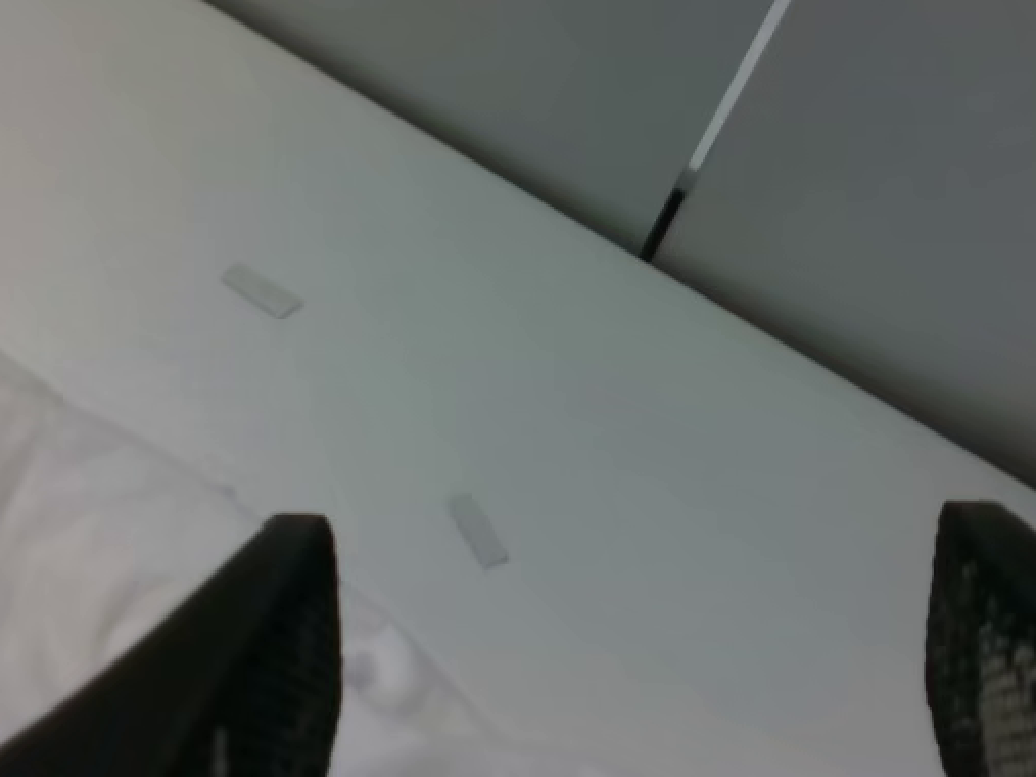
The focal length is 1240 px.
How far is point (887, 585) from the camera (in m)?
0.520
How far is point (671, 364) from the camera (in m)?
0.553
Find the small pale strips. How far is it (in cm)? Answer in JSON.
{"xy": [260, 289], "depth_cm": 50.8}
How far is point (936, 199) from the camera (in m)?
0.510
